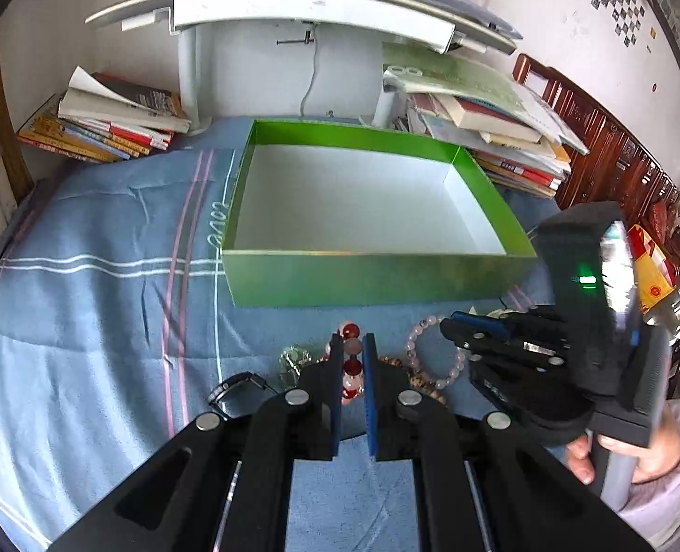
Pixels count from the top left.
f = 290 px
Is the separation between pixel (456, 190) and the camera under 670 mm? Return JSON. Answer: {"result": true}
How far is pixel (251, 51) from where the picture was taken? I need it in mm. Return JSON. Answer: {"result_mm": 368}
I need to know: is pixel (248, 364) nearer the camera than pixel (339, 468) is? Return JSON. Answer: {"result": false}
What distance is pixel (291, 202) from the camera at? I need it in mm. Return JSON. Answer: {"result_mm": 314}
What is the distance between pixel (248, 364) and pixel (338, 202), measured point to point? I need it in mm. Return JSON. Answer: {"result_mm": 206}
